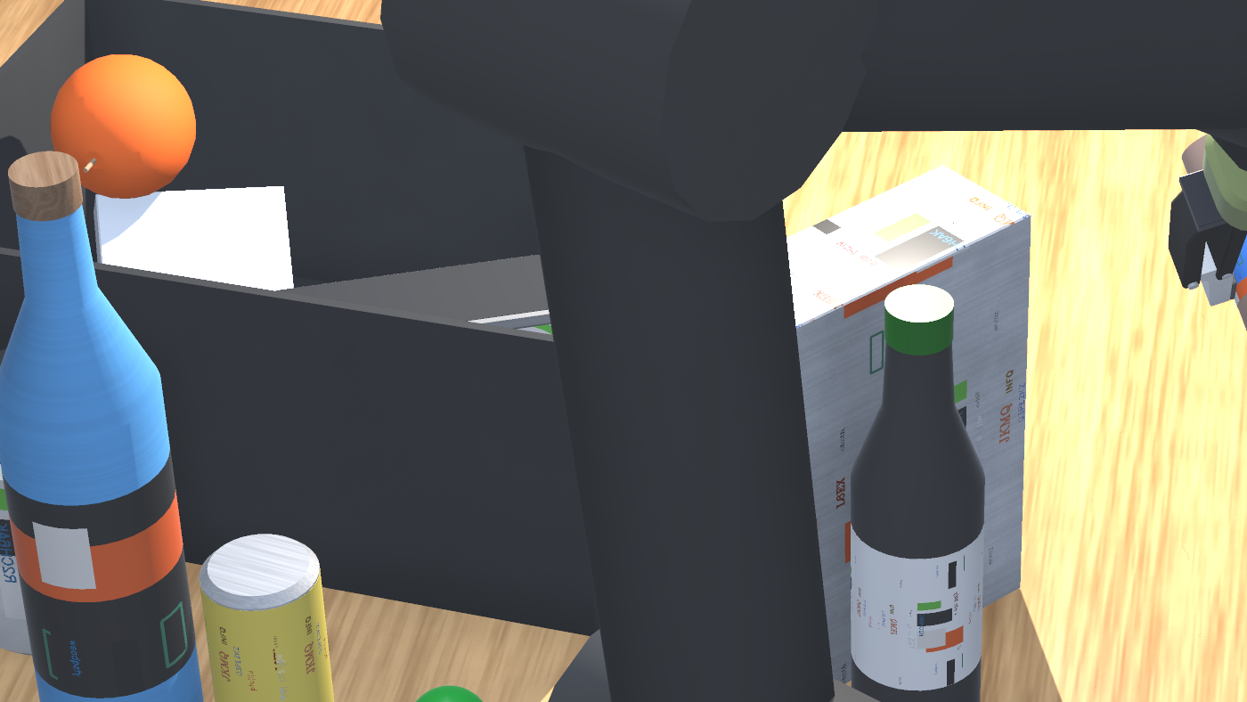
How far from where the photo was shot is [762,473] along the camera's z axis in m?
1.248

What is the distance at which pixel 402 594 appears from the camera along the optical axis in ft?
5.833

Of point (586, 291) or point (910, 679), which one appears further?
point (910, 679)

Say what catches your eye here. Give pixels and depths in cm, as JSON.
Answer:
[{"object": "bottle", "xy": [88, 470], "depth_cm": 159.3}]

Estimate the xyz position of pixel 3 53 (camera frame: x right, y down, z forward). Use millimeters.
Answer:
(-387, -185, 2258)

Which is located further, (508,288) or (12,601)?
(508,288)

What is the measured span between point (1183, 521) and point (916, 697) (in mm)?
230

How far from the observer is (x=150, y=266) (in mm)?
1884

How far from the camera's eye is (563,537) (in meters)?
1.723

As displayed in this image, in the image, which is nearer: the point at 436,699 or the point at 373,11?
the point at 436,699

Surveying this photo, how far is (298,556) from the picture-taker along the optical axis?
1.592 m

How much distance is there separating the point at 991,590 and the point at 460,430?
0.272 m

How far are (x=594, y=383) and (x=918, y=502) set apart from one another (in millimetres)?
396

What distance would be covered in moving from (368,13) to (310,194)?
0.320 meters

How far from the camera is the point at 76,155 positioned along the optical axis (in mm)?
1859

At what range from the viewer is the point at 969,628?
1.639 metres

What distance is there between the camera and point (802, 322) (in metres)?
1.583

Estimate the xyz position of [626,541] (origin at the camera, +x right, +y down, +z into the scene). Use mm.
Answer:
(1, 67, 1266)
